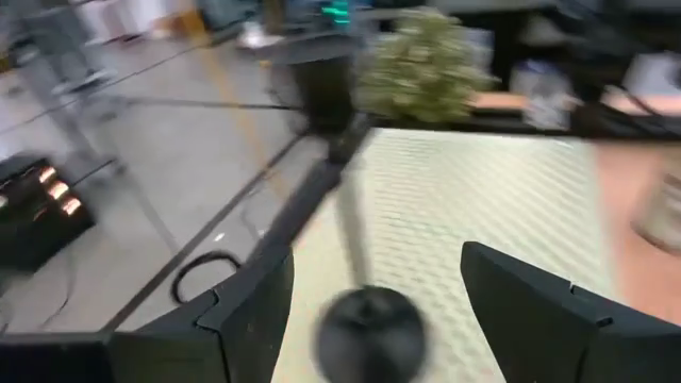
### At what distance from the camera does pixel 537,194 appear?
Depth: 28.5 centimeters.

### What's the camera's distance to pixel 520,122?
About 60.9 centimeters.

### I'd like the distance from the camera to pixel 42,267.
Roughly 183.8 centimeters.

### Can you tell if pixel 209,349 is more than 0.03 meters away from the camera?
Yep

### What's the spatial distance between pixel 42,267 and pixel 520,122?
Looks like 235.6 centimeters.

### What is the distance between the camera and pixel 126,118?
Somewhere near 341.1 centimeters.

